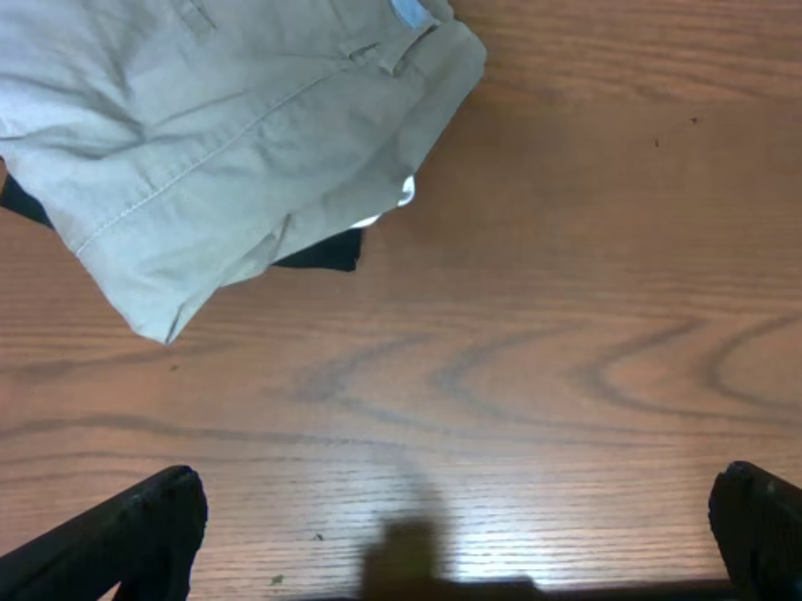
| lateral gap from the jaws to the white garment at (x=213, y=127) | Left by 12.7 cm. |
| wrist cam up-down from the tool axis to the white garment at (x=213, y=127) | Up by 3.0 cm. |
